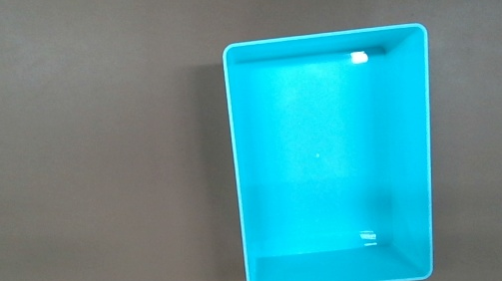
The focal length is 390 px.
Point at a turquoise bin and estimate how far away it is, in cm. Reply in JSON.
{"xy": [328, 108], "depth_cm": 55.9}
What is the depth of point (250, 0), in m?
0.539
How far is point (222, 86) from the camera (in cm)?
55.9
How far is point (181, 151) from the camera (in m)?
0.575
